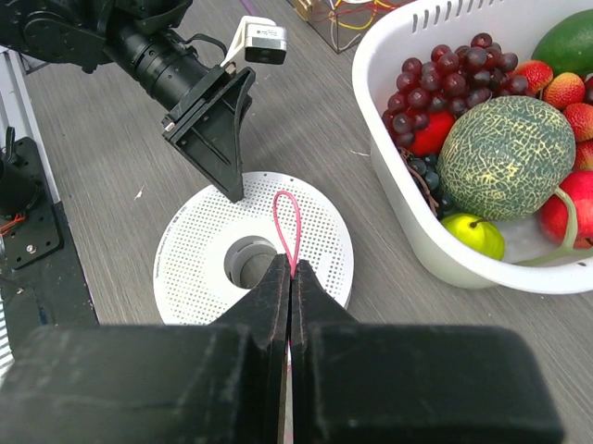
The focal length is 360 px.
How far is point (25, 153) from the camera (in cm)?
51.7
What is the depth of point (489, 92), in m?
0.381
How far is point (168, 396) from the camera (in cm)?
3.1
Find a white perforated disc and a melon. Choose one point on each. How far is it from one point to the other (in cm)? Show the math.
White perforated disc: at (195, 289), depth ≈ 35.0 cm
Melon: at (507, 154), depth ≈ 30.7 cm
Offset in the image plane ≈ 30.4 cm
Depth offset = 35.0 − 30.7 = 4.3 cm
Distance = √(offset in the image plane² + depth offset²) = √(30.4² + 4.3²) = 30.7 cm
